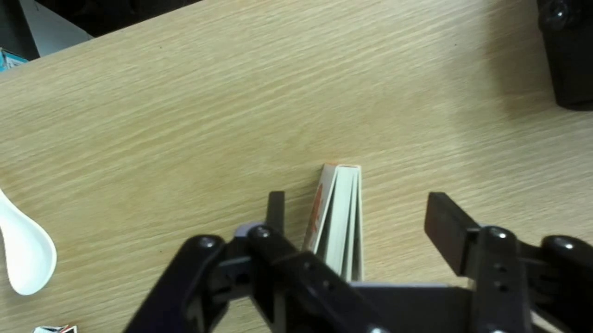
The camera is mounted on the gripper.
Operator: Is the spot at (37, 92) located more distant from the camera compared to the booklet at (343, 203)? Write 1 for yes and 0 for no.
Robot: 1
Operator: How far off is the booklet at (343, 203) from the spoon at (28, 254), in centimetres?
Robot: 26.2 cm
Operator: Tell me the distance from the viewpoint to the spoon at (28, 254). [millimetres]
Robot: 280 mm
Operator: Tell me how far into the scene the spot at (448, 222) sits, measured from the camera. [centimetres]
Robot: 14.4 cm
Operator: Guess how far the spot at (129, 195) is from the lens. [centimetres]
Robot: 28.4 cm
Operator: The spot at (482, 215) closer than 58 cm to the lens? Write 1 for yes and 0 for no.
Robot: 1
